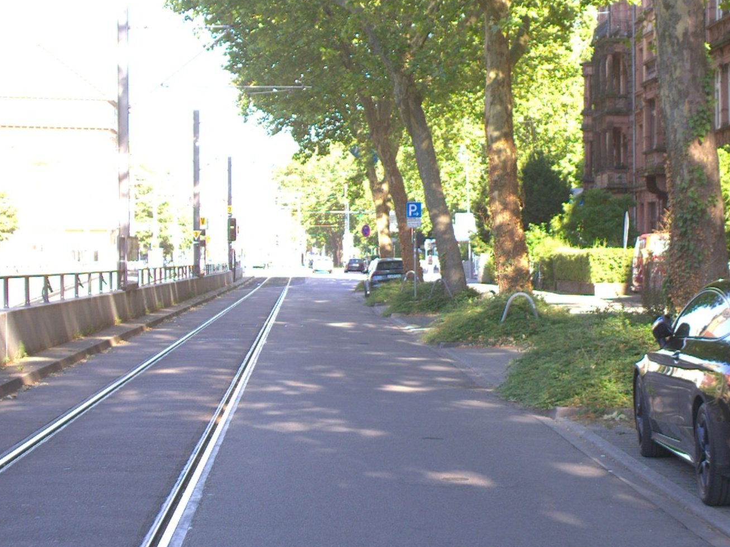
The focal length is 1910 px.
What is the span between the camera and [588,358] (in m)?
18.9

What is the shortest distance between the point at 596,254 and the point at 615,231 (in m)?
11.8

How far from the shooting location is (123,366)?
2607cm

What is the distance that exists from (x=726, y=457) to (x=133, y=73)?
1267 inches

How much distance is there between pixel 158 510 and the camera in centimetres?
1150

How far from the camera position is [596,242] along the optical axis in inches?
3046

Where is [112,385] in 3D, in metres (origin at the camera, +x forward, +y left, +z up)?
(22.45, 2.98, -1.31)

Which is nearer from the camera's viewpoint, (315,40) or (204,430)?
(204,430)

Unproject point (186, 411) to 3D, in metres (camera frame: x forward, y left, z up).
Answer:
(18.72, 1.76, -1.35)

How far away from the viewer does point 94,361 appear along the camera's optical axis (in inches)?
1082

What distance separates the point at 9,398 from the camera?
19956 mm

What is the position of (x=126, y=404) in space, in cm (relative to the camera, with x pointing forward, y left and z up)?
(1969, 247, -135)

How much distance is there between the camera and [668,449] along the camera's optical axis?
1439 centimetres

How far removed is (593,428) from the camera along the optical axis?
667 inches

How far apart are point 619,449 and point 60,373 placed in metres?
10.4

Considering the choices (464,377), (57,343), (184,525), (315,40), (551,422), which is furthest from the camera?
(315,40)

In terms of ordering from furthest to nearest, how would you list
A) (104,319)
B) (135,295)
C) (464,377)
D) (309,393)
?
1. (135,295)
2. (104,319)
3. (464,377)
4. (309,393)

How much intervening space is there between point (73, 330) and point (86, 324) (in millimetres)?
1908

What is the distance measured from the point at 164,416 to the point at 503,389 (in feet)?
19.4

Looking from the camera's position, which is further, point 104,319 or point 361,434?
point 104,319

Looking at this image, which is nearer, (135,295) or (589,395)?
(589,395)

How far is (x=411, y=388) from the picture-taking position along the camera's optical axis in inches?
890

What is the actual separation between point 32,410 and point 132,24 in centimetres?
2454
